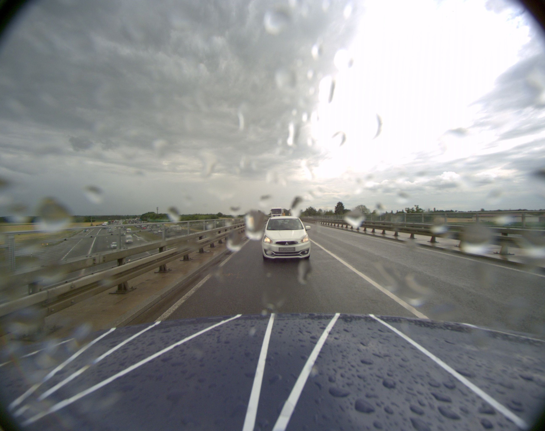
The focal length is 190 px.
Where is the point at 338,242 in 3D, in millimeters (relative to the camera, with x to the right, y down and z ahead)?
(3652, 1398, 10713)

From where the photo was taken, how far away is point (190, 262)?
6576 millimetres

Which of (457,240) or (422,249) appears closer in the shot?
(457,240)

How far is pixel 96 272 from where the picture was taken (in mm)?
3154

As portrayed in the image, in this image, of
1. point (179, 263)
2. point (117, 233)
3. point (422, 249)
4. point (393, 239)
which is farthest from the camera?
point (393, 239)

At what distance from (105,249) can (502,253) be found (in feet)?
37.0

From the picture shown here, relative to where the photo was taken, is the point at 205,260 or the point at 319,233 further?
the point at 319,233

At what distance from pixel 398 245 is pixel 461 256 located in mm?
2752

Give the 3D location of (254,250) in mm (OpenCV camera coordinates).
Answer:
(-898, 1593, 9151)

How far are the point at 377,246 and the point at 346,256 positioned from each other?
301cm

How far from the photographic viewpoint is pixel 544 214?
7300 millimetres

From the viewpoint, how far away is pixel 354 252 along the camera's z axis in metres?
8.09

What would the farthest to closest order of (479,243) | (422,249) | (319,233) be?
(319,233), (422,249), (479,243)

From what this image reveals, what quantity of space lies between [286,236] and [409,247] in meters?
5.99

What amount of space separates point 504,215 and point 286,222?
9927mm

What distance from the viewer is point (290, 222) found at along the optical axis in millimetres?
8078

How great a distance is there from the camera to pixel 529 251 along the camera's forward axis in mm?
5188

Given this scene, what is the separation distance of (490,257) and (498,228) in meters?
4.35

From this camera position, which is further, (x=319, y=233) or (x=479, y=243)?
(x=319, y=233)

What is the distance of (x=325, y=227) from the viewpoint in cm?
2260

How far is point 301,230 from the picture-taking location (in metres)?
7.43

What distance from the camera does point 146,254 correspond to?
4.31m

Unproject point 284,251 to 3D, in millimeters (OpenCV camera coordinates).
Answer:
(375, 1133, 6399)
